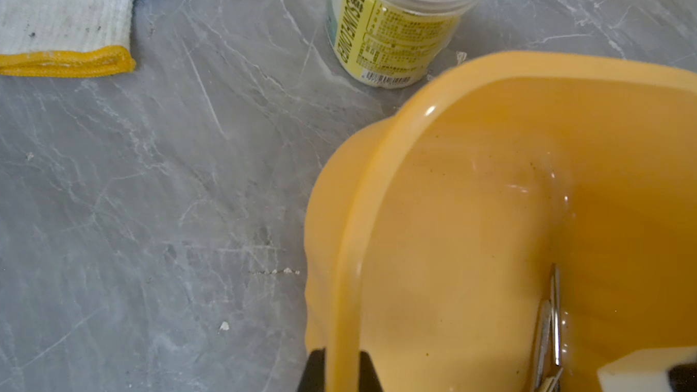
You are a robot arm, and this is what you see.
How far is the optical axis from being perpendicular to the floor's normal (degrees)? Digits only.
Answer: 75
